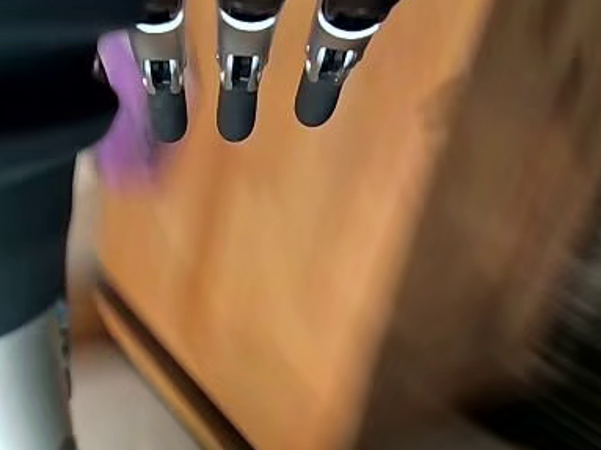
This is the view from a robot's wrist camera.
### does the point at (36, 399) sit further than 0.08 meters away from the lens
yes

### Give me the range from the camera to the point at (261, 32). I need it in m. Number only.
0.136

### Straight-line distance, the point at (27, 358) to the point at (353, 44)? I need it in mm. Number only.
110

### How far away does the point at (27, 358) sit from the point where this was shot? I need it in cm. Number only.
9.0

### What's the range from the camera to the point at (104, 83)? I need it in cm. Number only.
6.6

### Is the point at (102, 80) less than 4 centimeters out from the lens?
no

